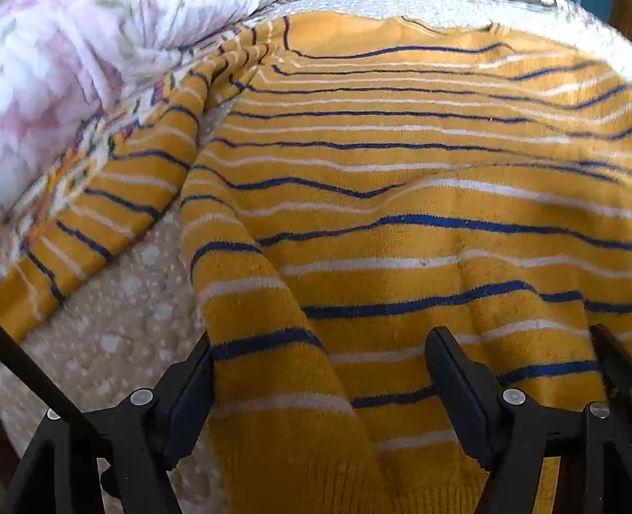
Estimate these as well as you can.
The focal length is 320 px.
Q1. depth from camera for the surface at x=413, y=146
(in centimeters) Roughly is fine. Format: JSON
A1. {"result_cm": 19}

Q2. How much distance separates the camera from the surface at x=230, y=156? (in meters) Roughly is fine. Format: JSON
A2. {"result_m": 0.21}

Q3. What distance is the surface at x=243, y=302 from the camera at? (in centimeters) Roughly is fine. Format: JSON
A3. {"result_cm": 12}

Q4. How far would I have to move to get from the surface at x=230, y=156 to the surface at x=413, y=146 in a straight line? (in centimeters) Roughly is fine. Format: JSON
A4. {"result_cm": 13}

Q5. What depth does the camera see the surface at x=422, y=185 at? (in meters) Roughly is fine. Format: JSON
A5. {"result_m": 0.16}

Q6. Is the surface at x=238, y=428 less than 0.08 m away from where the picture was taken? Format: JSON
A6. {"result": false}

